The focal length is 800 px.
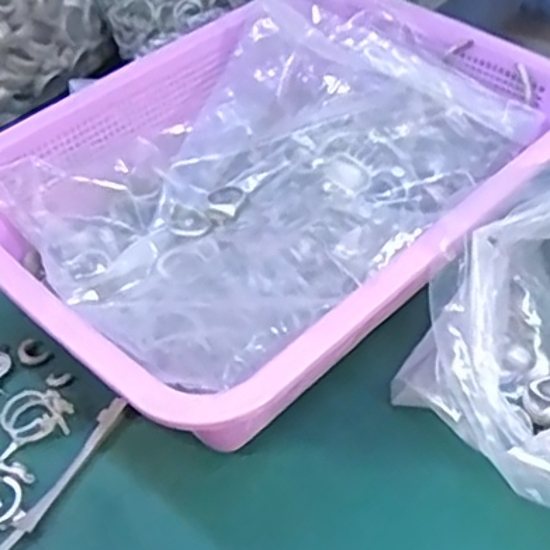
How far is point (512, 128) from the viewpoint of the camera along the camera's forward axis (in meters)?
0.431

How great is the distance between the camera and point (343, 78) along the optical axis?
17.66 inches

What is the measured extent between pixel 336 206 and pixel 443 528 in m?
0.166

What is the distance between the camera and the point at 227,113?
472 millimetres

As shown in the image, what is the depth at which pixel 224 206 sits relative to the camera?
17.20 inches

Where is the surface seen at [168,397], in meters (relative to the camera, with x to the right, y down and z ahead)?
(-0.041, 0.047, 0.307)

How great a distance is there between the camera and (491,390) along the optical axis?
31.9 centimetres

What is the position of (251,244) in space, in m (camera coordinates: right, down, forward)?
(-0.013, -0.016, 0.422)

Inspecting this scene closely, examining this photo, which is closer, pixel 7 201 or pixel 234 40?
pixel 7 201

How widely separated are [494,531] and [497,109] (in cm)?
21.9

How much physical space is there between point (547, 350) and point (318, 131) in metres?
0.172

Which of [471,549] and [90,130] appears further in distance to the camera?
[90,130]

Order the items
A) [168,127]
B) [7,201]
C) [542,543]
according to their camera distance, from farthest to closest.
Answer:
[168,127], [7,201], [542,543]

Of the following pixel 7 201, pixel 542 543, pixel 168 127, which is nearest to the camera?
pixel 542 543

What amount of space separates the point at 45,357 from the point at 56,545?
0.342 feet

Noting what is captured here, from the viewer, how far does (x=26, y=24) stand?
0.511 metres

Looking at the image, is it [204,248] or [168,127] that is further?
[168,127]

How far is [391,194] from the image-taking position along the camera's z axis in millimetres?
424

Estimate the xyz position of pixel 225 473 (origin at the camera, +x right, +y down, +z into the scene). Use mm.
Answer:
(-23, 92, 371)

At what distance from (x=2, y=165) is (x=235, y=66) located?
152 mm

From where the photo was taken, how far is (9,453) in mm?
380

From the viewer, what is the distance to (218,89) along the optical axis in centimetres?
48.0

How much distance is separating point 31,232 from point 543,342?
0.891 feet
